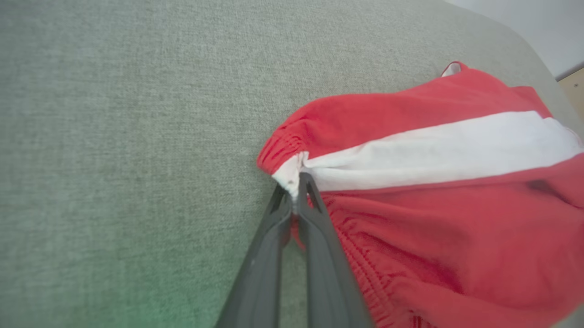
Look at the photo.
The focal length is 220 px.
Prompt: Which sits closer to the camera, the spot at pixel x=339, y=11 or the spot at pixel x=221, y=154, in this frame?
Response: The spot at pixel x=221, y=154.

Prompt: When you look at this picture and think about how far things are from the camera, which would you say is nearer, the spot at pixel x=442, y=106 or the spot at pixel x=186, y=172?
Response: The spot at pixel x=186, y=172.

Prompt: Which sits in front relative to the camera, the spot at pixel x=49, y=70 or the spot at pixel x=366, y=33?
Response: The spot at pixel x=49, y=70.

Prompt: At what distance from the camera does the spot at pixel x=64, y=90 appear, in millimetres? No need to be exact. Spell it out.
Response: Ninety-four millimetres.

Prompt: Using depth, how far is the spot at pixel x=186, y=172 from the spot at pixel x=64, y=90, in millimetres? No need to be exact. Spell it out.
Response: Sixty-seven millimetres.

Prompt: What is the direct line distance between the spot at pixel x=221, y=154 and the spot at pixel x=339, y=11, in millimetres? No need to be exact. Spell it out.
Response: One hundred seventy-eight millimetres.

